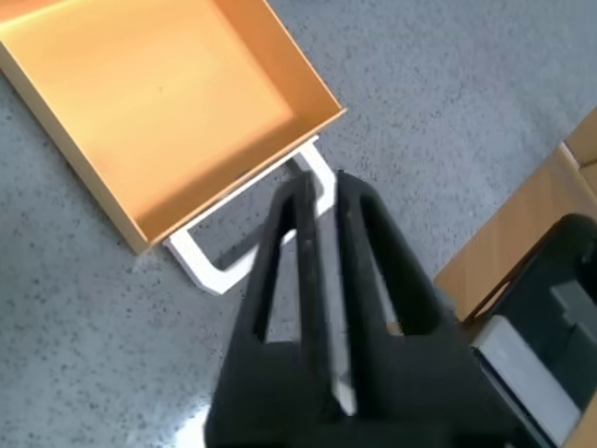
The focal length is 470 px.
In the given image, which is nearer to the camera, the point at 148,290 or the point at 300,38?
the point at 148,290

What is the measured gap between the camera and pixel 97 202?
1.144 feet

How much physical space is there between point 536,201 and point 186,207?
4.957 feet

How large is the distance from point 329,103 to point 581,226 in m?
0.404

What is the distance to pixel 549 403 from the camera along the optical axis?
1.663ft

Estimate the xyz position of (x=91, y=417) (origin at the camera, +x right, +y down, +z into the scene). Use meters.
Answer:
(-0.139, 0.130, 0.316)

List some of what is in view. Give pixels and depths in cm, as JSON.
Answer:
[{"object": "tray", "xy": [154, 79], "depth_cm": 38.6}, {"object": "handle", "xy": [195, 262], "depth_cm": 33.6}]

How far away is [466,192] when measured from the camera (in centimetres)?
51.0

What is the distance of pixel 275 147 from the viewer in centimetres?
42.1

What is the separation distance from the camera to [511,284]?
0.547m

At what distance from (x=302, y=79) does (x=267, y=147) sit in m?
0.065

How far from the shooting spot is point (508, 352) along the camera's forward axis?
0.506 meters

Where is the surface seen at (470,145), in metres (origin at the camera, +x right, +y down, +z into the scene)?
(0.191, -0.088, 0.530)

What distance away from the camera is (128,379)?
331 mm

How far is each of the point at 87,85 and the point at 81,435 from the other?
0.254 metres

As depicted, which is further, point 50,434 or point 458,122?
point 458,122

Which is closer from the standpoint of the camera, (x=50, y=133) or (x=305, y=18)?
(x=50, y=133)

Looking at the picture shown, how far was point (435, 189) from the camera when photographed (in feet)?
1.616
